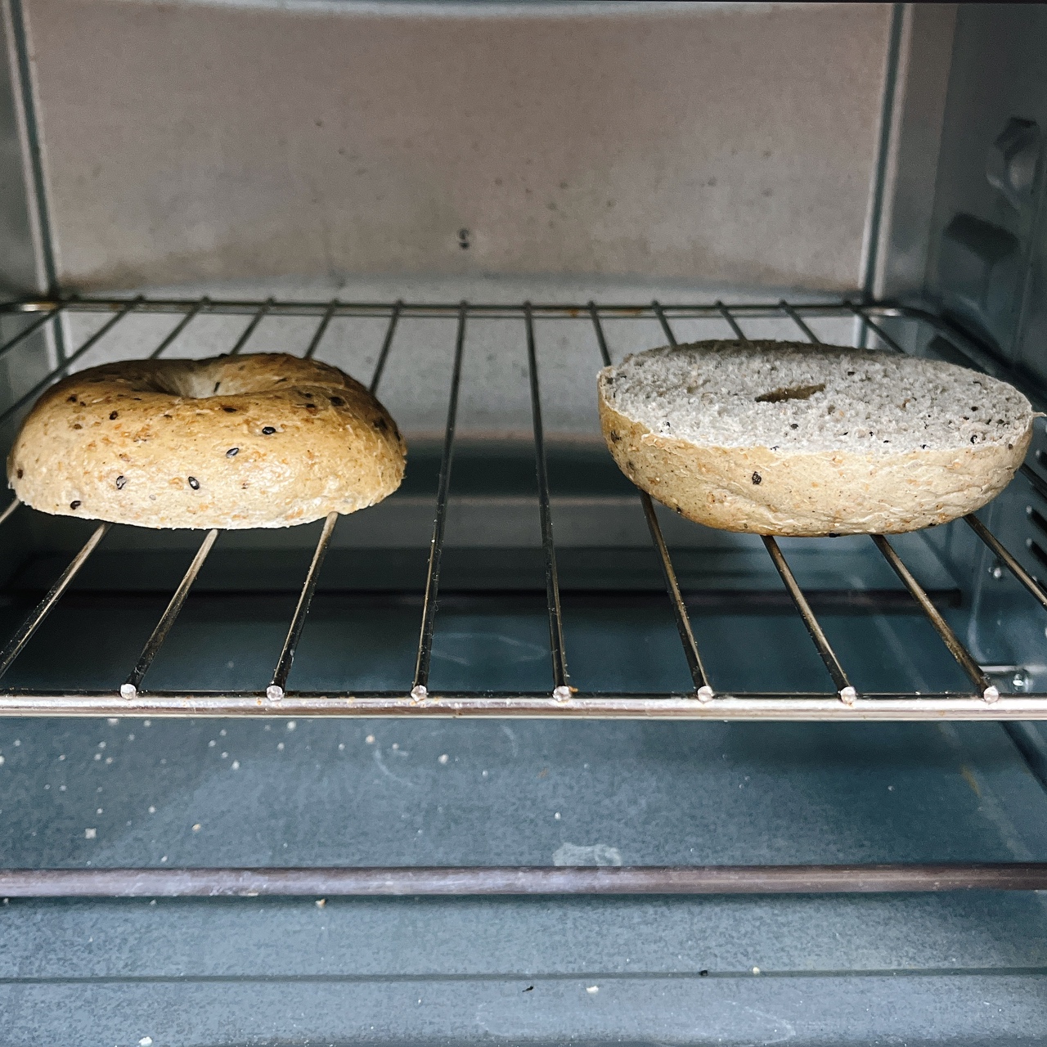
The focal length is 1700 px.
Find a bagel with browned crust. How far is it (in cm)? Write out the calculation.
Pixel: (205, 444)
Edge pixels: (11, 451), (400, 441)
Span in the image = sqrt((400 - 11)^2 + (451 - 441)^2) = 389 px
True span: about 9.7 cm
Depth = focal length * true span / span in the image = 1700 * 9.7 / 389 = 42.4 cm
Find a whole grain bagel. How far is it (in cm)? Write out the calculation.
Pixel: (811, 434)
Edge pixels: (601, 422), (1025, 451)
Span in the image = sqrt((1025 - 601)^2 + (451 - 422)^2) = 425 px
True span: about 10.2 cm
Depth = focal length * true span / span in the image = 1700 * 10.2 / 425 = 40.8 cm
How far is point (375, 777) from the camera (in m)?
0.456
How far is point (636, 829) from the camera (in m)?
0.436
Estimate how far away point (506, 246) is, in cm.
53.5
